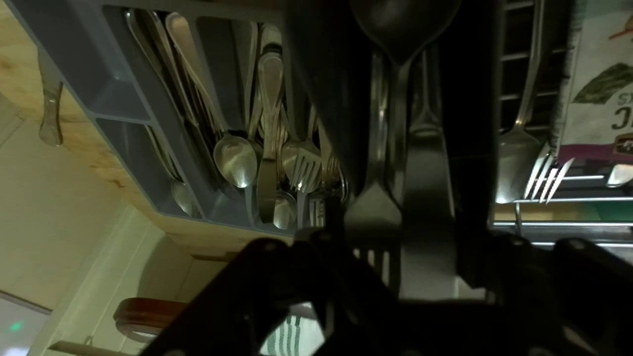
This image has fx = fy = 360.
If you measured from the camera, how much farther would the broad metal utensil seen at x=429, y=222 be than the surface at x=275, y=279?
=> approximately 0.03 m
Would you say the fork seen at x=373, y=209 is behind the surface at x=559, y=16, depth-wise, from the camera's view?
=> no
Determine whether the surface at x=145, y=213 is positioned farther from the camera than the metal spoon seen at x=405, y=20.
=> yes
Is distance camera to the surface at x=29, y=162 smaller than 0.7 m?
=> no
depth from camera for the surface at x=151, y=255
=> approximately 0.87 m
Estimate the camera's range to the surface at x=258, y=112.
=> approximately 0.33 m
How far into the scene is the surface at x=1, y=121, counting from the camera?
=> approximately 1.45 m
